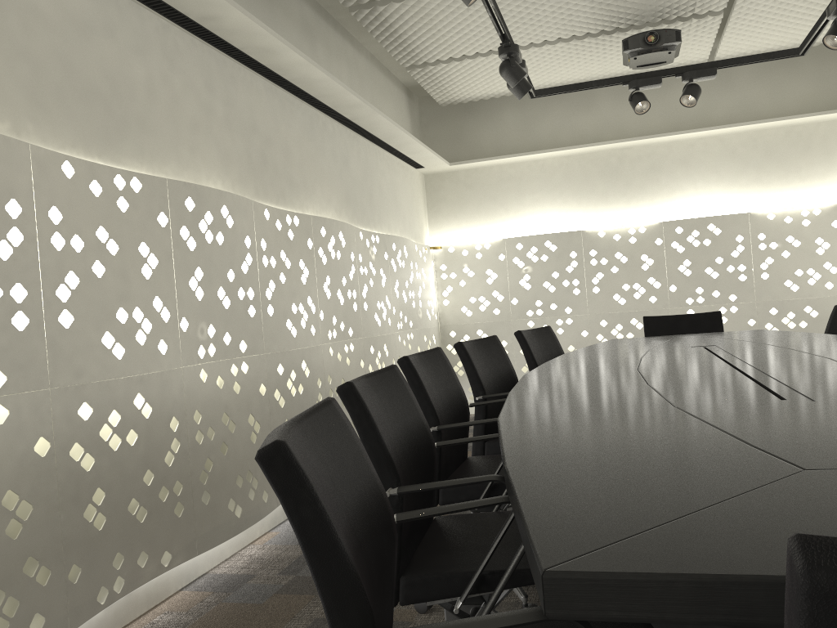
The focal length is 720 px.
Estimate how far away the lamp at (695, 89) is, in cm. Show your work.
Edges: (713, 68), (685, 107)
Physical span ≈ 26.1 cm
Apparent span = √((713 - 685)² + (107 - 68)²) = 48 px
Distance from the camera = focal length × physical span / apparent span = 720 × 26.1 / 48 = 391.5 cm
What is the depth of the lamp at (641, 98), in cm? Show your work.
Edges: (642, 78), (642, 114)
Physical span ≈ 20.0 cm
Apparent span = 114 - 78 = 36 px
Distance from the camera = focal length × physical span / apparent span = 720 × 20.0 / 36 = 400.0 cm
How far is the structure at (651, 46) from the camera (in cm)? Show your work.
Edges: (621, 50), (681, 42)
Physical span ≈ 35.8 cm
Apparent span = √((681 - 621)² + (50 - 42)²) = 61 px
Distance from the camera = focal length × physical span / apparent span = 720 × 35.8 / 61 = 422.6 cm
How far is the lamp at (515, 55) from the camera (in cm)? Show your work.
Edges: (502, 40), (527, 75)
Physical span ≈ 19.9 cm
Apparent span = √((527 - 502)² + (75 - 40)²) = 43 px
Distance from the camera = focal length × physical span / apparent span = 720 × 19.9 / 43 = 333.2 cm
